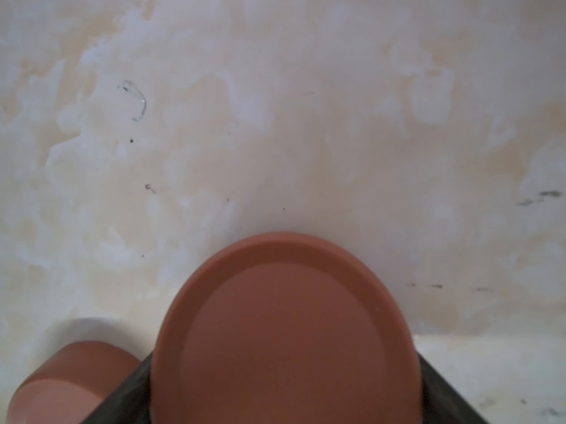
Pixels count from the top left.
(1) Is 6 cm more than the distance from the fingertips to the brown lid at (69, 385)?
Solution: No
